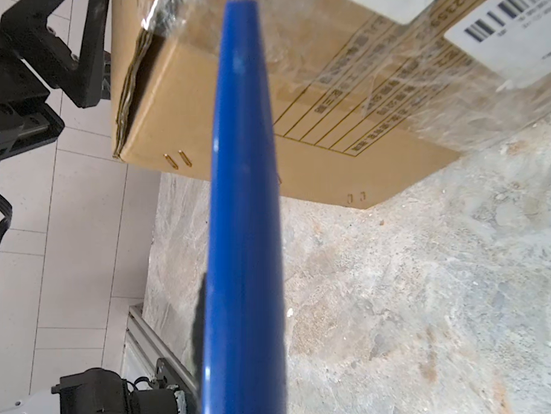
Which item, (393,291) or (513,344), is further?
(393,291)

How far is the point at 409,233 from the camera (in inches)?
10.63

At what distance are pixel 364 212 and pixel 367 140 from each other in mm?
101

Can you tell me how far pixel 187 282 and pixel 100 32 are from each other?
37.1 cm

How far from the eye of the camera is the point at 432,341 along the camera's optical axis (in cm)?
24.3

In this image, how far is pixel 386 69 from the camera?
0.547 feet

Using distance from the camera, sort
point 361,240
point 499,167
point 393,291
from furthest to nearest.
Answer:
point 361,240 → point 393,291 → point 499,167

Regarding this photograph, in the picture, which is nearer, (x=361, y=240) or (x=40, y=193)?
(x=361, y=240)

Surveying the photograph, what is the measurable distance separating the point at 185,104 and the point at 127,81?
0.080 feet

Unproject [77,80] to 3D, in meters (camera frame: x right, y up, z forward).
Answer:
(-0.121, 0.070, 0.243)

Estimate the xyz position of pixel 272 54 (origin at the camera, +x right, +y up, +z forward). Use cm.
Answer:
(-0.2, 4.9, 15.0)

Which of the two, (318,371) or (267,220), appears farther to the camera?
(318,371)

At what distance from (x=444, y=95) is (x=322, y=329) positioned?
0.191 meters

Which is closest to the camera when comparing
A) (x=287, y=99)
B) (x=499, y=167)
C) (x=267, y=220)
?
(x=267, y=220)

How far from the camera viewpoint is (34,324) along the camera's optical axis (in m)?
0.670

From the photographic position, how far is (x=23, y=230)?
65.3 centimetres

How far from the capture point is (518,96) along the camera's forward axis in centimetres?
19.6

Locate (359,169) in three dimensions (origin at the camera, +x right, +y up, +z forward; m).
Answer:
(0.045, 0.018, 0.238)

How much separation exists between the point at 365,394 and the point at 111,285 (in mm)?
597

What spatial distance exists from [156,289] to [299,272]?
380mm

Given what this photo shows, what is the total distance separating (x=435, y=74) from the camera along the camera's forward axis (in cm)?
17.4

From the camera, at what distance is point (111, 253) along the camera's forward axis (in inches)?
28.88

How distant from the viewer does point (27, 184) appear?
653 mm
